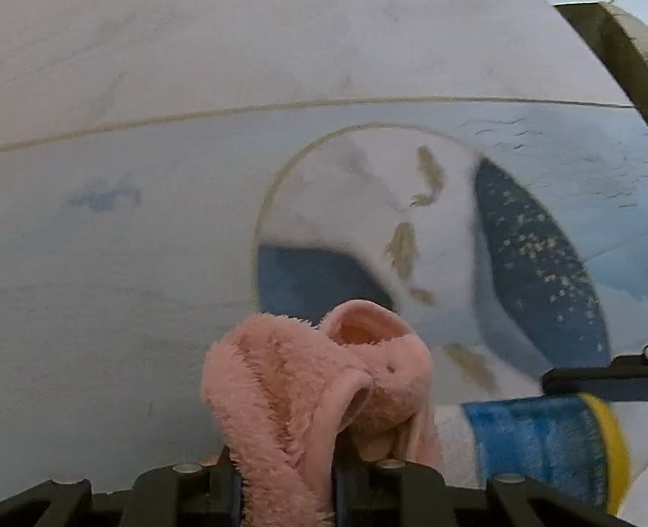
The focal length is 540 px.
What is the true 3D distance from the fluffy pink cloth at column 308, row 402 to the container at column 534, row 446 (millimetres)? around 91 millimetres
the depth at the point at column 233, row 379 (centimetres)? around 12.7 centimetres
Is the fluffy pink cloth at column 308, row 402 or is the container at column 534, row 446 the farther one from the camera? the container
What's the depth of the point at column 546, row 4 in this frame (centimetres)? around 60.3 centimetres
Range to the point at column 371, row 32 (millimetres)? around 386 millimetres
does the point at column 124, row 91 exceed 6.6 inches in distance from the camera yes
